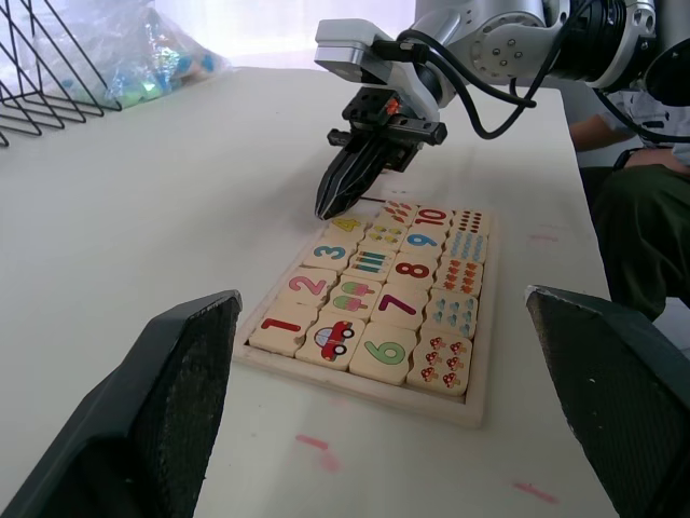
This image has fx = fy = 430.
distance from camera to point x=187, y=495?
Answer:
~2.7 inches.
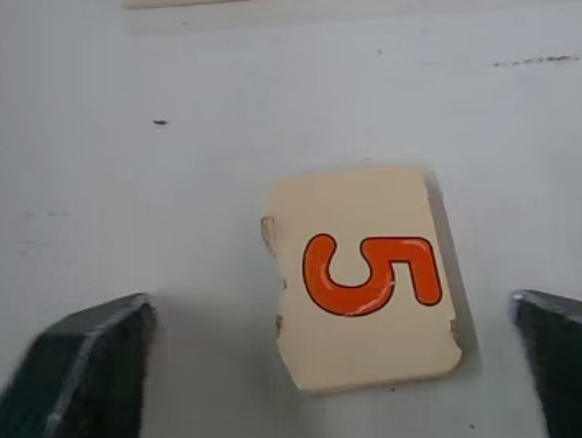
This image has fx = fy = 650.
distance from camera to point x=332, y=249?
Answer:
~4.2 inches.
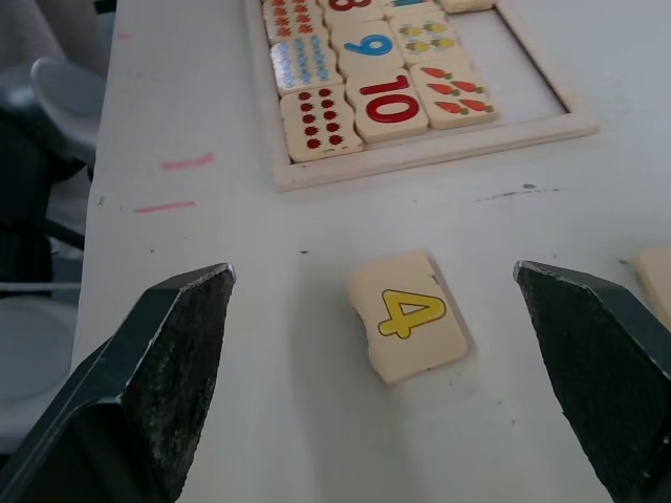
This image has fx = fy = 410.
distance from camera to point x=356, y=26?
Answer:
~7.5 inches.
